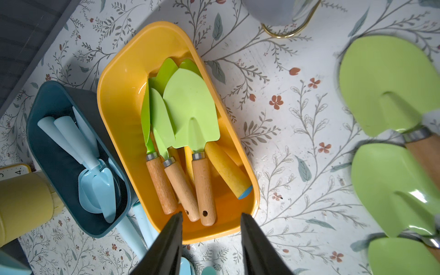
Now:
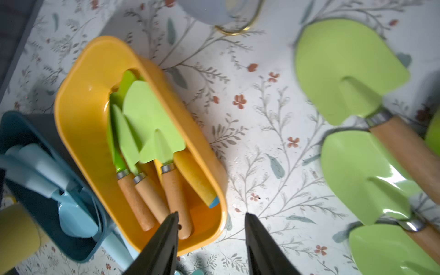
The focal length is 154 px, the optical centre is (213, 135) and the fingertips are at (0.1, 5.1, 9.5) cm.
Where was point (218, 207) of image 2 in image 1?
[247, 199]
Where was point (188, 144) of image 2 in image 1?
[221, 136]
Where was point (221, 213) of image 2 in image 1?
[254, 203]
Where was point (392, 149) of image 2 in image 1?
[427, 165]
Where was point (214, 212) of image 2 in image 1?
[240, 203]
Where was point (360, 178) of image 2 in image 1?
[388, 191]
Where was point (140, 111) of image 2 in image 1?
[181, 97]
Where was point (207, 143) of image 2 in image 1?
[237, 138]
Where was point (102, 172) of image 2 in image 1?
[131, 152]
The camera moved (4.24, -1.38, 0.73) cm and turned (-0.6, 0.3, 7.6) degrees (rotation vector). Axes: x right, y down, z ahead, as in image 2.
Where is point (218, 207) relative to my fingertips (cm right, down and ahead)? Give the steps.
In image 1: (247, 199)
Lens distortion: small
With the camera's turn undone = (247, 199) rotated by (0.6, -0.3, -7.6) degrees = (254, 192)
Disparity in x = 254 − 218 = 36 px
Pixels from centre = 254 − 213 = 41 px
Depth = (focal length × move right − pixels from centre × move ahead) / disparity = (154 × 4.24 − 41 × 0.73) / 36 = (652.96 − 29.93) / 36 = 623.03 / 36 = 17.3 cm
Right of the camera ≈ 0.5 cm
Down from the camera ≈ 7.6 cm
From the fingertips = (right, down, depth) − fingertips = (0.5, 7.6, 17.3) − (0.1, 5.1, 9.5) = (0.4, 2.5, 7.8) cm
Would closing now pinch that exact spot? no
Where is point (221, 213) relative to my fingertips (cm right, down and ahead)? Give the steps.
In image 1: (254, 203)
Lens distortion: small
With the camera's turn undone = (254, 203) rotated by (0.6, -0.3, -7.6) degrees = (261, 195)
Disparity in x = 261 − 221 = 40 px
Pixels from centre = 261 − 213 = 48 px
Depth = (focal length × move right − pixels from centre × move ahead) / disparity = (154 × 4.24 − 48 × 0.73) / 40 = (652.96 − 35.04) / 40 = 617.92 / 40 = 15.4 cm
Right of the camera ≈ 0.8 cm
Down from the camera ≈ 7.3 cm
From the fingertips = (right, down, depth) − fingertips = (0.8, 7.3, 15.4) − (0.1, 5.1, 9.5) = (0.7, 2.2, 5.9) cm
Would closing now pinch that exact spot? no
